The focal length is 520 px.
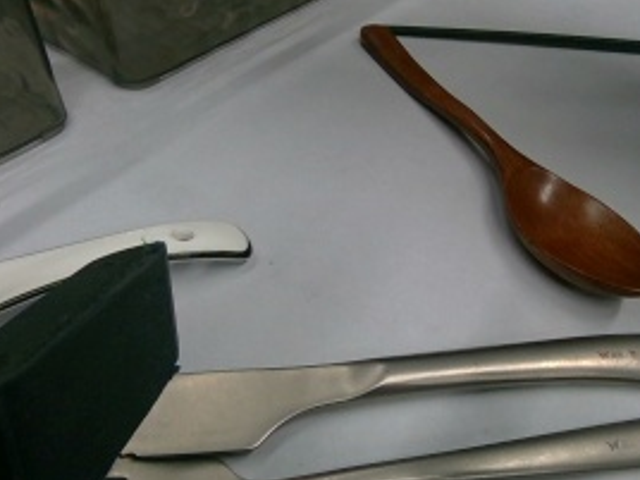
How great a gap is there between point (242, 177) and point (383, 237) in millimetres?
56

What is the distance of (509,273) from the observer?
17.2 centimetres

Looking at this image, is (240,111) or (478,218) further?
(240,111)

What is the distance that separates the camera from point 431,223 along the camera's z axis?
0.185 meters

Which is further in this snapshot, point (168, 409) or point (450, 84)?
point (450, 84)

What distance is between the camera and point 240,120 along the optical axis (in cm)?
21.3

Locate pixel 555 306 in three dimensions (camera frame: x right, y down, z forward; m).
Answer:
(0.078, 0.022, 0.164)

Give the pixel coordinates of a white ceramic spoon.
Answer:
[53, 268]

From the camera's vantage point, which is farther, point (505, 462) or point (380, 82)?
point (380, 82)

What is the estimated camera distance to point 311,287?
0.164 metres

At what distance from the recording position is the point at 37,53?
179mm

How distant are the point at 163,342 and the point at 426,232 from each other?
0.383 ft

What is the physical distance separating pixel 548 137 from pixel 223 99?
0.144 meters

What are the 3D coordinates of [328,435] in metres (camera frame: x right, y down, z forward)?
(0.002, 0.050, 0.133)

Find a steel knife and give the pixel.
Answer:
(495,361)

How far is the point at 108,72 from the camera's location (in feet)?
0.721

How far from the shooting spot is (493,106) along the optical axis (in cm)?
23.5

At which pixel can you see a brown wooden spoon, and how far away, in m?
(576, 228), 0.170 m

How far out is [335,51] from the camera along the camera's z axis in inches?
9.95

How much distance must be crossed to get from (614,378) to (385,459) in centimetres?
7.3
